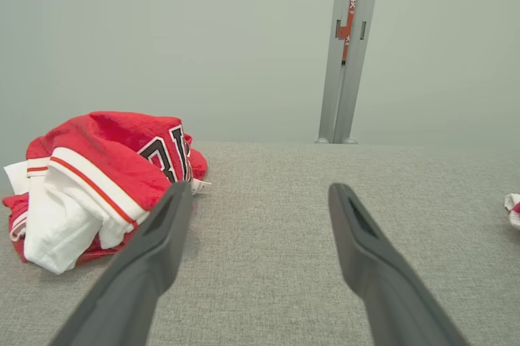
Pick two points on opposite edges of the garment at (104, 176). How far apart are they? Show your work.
True size ≈ 16.0 cm
Edge pixels: (10, 235), (182, 129)
Size in the image = √((182 - 10)² + (235 - 129)²) = 202 px
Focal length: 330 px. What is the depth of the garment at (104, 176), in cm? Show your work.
Distance = focal length × true size / size in the image = 330 × 16.0 / 202 = 26.1 cm
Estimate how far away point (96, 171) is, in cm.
24.4
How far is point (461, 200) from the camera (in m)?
0.34
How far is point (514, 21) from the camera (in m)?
0.66
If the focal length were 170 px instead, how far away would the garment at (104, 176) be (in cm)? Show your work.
Distance = focal length × true size / size in the image = 170 × 16.0 / 202 = 13.5 cm
